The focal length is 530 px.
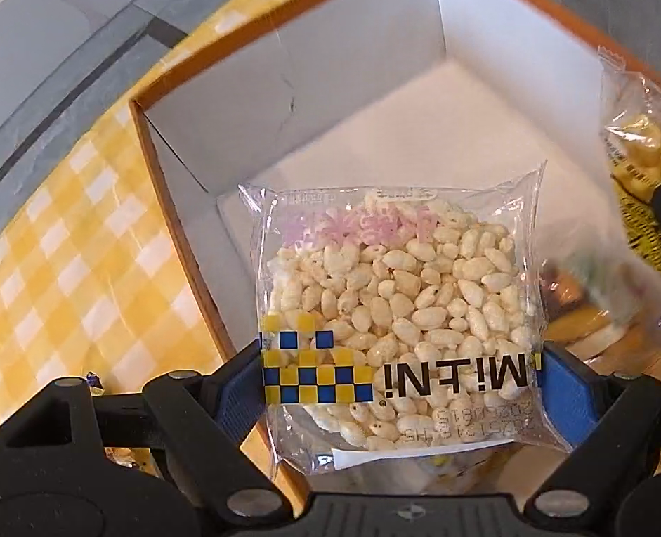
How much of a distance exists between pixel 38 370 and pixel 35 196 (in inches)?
6.63

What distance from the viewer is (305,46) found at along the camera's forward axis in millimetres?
306

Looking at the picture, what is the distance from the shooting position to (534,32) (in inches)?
9.70

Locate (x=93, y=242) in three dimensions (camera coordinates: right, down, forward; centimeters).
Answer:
(-17.7, -1.6, 36.1)

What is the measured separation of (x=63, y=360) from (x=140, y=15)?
1.340 m

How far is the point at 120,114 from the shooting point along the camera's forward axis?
42.2 cm

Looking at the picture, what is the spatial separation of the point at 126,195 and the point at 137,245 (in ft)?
0.164

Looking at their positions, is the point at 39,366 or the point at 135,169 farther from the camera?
the point at 135,169

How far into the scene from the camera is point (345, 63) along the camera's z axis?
12.82 inches

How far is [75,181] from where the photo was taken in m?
0.400

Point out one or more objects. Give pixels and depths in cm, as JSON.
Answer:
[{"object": "yellow checked cloth", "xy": [22, 291], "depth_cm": 36.6}, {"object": "open orange box", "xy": [296, 52], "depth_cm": 30.6}]

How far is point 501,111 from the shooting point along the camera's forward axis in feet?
1.029

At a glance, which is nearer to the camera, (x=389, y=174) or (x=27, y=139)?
(x=389, y=174)

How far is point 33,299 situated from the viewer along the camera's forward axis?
1.173 ft

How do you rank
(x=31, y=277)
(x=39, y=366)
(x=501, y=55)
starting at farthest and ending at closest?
1. (x=31, y=277)
2. (x=39, y=366)
3. (x=501, y=55)

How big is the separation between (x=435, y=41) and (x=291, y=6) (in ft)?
0.384

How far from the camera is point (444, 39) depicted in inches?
13.57

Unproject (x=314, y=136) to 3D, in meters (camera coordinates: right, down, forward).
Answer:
(-0.012, -0.090, 0.352)
